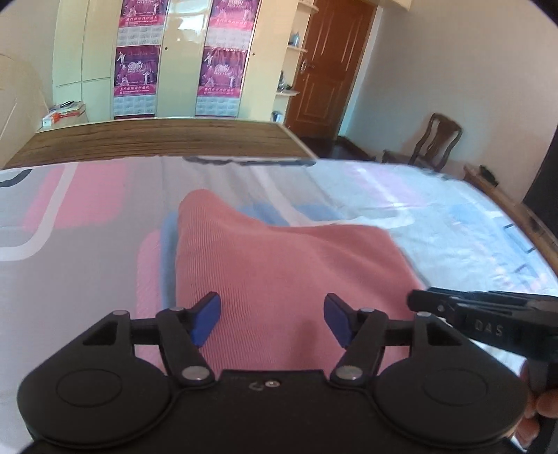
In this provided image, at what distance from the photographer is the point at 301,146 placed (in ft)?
5.139

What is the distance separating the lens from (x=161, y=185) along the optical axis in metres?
0.345

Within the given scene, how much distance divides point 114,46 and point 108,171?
6.731 ft

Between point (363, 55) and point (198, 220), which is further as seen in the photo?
point (363, 55)

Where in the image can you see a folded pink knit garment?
(279, 265)

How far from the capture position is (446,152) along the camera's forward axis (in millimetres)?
1886

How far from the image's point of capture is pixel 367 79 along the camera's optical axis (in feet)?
8.928

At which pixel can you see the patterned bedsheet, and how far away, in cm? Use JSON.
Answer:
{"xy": [69, 244], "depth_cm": 22.1}

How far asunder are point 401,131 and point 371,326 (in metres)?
2.946

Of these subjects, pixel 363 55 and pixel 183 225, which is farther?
pixel 363 55

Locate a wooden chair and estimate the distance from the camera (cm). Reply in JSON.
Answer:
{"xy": [435, 140], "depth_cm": 199.0}

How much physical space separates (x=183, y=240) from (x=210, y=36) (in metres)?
2.269

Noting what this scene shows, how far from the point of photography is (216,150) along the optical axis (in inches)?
51.72

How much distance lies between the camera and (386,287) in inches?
8.49

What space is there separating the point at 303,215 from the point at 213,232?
172mm

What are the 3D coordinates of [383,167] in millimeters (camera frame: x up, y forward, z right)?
(159, 564, 261)

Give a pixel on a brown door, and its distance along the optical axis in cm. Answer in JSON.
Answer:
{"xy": [327, 66], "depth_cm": 259.8}

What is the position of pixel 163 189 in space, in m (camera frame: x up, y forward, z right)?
(0.062, 0.337, -0.155)

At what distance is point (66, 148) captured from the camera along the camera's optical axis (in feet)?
3.600

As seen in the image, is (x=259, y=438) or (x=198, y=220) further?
(x=198, y=220)

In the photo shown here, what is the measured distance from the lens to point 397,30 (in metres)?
2.082
